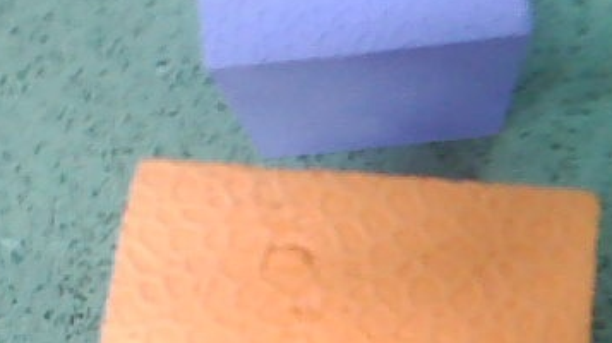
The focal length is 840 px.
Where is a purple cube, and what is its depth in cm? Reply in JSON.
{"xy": [362, 26], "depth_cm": 15.5}
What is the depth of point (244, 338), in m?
0.096
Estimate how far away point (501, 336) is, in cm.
9.5
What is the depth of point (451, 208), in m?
0.099
